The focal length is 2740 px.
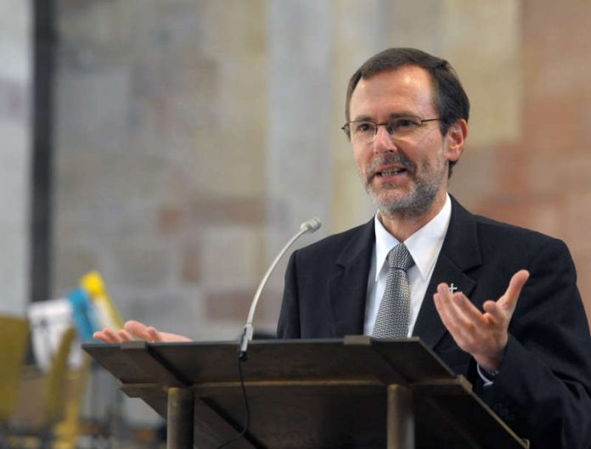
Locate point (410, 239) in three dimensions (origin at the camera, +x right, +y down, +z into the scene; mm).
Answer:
(352, 47, 8391)

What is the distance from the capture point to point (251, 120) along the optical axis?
2052 cm

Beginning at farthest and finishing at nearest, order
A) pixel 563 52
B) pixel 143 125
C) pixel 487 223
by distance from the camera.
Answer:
pixel 143 125
pixel 563 52
pixel 487 223

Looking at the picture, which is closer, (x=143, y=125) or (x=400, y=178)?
(x=400, y=178)

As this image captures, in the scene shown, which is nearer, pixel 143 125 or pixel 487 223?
pixel 487 223

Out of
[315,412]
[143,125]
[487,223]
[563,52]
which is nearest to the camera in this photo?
[315,412]

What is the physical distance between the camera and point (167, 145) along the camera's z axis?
21.2 meters

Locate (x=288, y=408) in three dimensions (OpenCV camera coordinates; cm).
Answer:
(-2, 47, 707)

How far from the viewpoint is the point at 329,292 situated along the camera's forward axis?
845 cm

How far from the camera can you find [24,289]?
20594mm

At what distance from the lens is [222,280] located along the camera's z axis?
813 inches

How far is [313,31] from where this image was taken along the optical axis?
2081 cm

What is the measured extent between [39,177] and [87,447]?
2538 mm

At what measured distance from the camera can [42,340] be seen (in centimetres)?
1911

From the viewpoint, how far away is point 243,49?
67.7 feet

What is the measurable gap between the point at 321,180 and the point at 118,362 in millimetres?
13837

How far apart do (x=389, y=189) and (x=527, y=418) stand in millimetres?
1220

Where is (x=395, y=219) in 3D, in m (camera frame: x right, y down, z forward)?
(0.31, -0.02, 8.50)

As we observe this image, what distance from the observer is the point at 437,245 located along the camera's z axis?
841cm

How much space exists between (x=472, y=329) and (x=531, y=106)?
11.9m

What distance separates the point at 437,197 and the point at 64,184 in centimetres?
1412

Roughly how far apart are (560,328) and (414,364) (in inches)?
51.3
